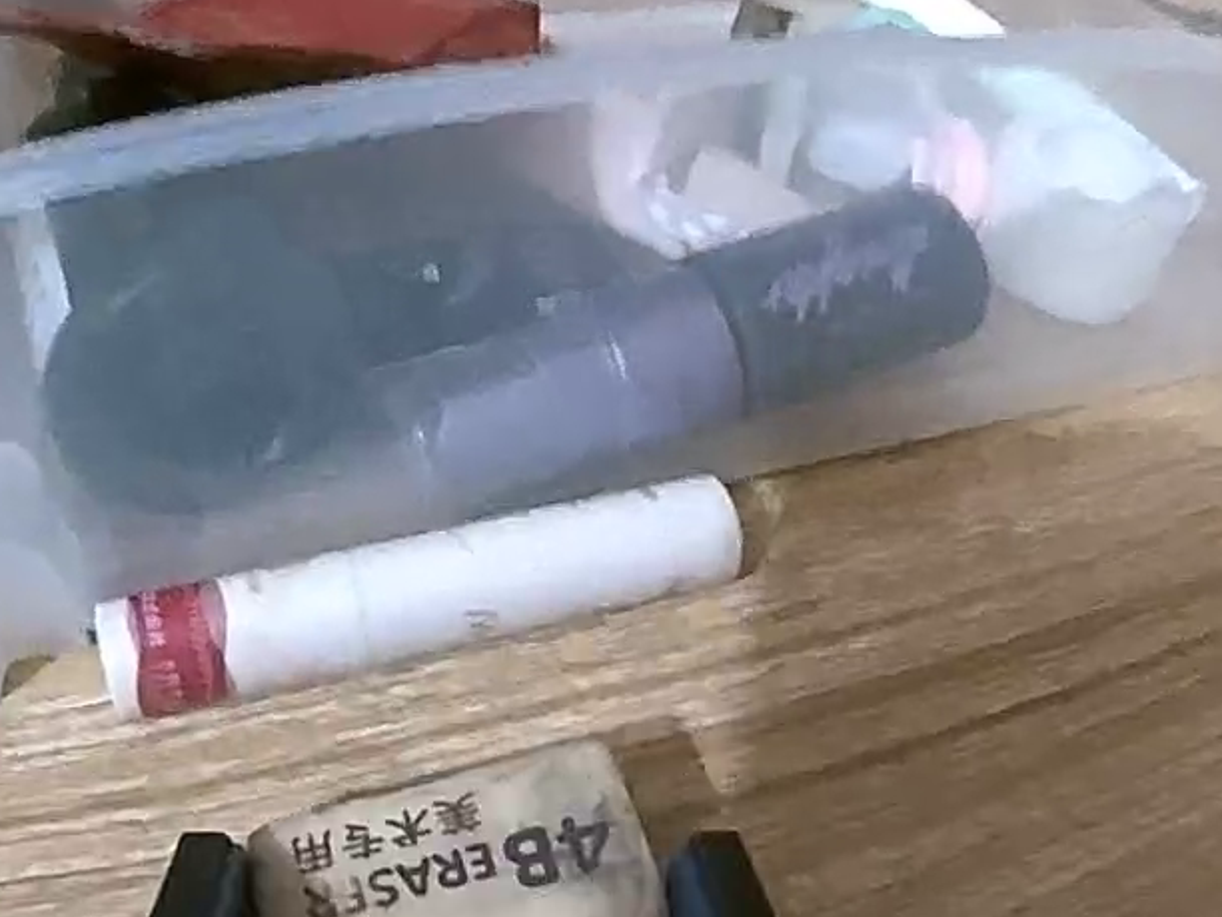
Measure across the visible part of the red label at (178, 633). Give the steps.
Real size ≈ 1.5 cm
Edge pixels: (174, 587), (186, 710)
Apparent size = sqrt((186 - 174)^2 + (710 - 587)^2) = 124 px
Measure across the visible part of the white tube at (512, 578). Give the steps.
Real size ≈ 8.2 cm
Edge pixels: (104, 665), (739, 531)
Apparent size = sqrt((739 - 104)^2 + (665 - 531)^2) = 649 px
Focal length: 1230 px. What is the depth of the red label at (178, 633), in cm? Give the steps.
Depth = focal length * real size / apparent size = 1230 * 1.5 / 124 = 14.9 cm
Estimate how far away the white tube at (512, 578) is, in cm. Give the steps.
Depth = focal length * real size / apparent size = 1230 * 8.2 / 649 = 15.5 cm
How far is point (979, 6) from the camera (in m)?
0.278
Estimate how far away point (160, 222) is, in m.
0.107
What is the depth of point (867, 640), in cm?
16.4
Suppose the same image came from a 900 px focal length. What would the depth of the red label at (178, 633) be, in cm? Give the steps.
Depth = focal length * real size / apparent size = 900 * 1.5 / 124 = 10.9 cm
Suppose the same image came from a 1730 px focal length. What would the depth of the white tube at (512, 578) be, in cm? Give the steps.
Depth = focal length * real size / apparent size = 1730 * 8.2 / 649 = 21.9 cm
